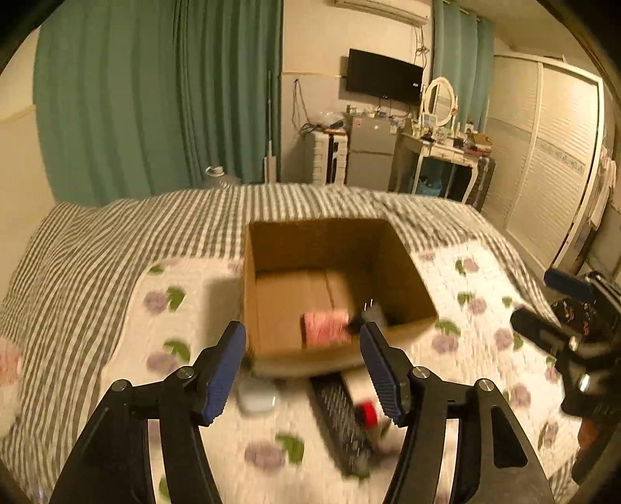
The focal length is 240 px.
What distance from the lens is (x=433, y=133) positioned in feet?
5.493

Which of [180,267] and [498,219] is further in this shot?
[498,219]

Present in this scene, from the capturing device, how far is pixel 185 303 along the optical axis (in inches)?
13.19

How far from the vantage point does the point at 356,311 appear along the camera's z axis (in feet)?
1.195

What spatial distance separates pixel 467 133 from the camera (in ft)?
5.772

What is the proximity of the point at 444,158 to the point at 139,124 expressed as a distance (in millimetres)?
2377

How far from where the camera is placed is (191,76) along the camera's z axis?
146.1cm

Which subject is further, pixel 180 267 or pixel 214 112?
pixel 214 112

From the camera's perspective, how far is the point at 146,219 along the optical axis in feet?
1.584

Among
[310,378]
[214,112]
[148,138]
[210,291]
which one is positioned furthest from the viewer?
[214,112]

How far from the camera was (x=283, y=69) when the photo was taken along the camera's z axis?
156.2cm

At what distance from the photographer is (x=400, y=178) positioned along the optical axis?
210.0cm

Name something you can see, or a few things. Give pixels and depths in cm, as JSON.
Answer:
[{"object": "hairbrush", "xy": [342, 422], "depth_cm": 23.8}]

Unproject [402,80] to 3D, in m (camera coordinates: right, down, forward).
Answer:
(0.926, -1.695, 1.547)

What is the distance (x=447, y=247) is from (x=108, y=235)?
79.4 centimetres

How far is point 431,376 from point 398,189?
2.477m

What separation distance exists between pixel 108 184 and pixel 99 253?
0.903 m

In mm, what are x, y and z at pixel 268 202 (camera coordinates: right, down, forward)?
(-75, -146, 539)
